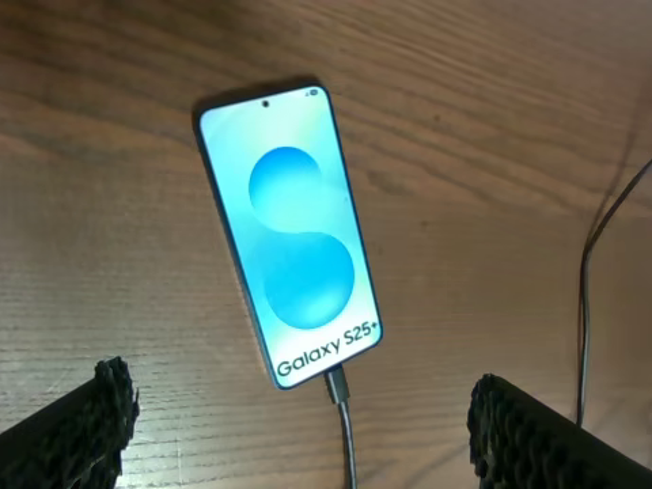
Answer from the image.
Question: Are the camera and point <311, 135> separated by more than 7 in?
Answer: yes

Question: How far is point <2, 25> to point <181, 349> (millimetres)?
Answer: Best guess: 162 mm.

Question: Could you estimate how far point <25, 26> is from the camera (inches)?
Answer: About 6.8 in from the camera.

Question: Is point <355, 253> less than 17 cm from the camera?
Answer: no

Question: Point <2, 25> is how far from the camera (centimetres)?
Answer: I'd estimate 17.0 cm.

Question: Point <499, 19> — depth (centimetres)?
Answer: It's 30.5 cm away.

